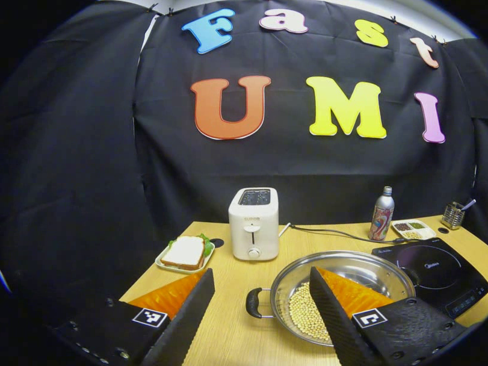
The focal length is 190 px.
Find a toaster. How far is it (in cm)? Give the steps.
Location: (253, 209)
Endpoints: (229, 224), (278, 223)
Apparent span = √((278 - 229)² + (224 - 223)²) = 49 px
Real span ≈ 10.8 cm
Distance = focal length × real span / apparent span = 190 × 10.8 / 49 = 41.9 cm
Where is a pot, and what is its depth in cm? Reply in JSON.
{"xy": [357, 266], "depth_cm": 34.1}
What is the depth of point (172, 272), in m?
0.382
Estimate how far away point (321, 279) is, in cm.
12.3
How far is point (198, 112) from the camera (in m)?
0.624
